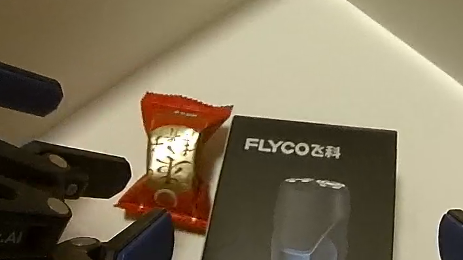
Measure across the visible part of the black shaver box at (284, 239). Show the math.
Physical span ≈ 6.4 cm
Edge pixels: (206, 234), (392, 246)
Span in the image = √((392 − 206)² + (246 − 234)²) = 186 px
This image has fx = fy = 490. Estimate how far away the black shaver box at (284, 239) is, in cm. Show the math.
Distance = focal length × physical span ÷ span in the image = 490 × 6.4 ÷ 186 = 16.9 cm
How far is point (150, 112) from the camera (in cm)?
21.7
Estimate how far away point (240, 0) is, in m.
0.296
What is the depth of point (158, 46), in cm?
27.2
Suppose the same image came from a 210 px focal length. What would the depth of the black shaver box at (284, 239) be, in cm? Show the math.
Distance = focal length × physical span ÷ span in the image = 210 × 6.4 ÷ 186 = 7.2 cm
